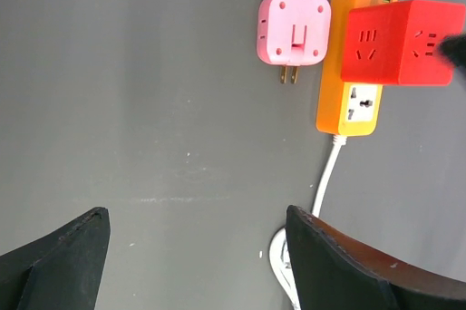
If the camera rolled a half turn around its lens axis, which side of the image would the plug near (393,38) be on, left or right?
left
Reading the image from its left edge, does the plug come later than the pink adapter?
yes
Which sideways direction, left or right, would not bring the gripper nearer to the pink adapter as the camera sees it?
left
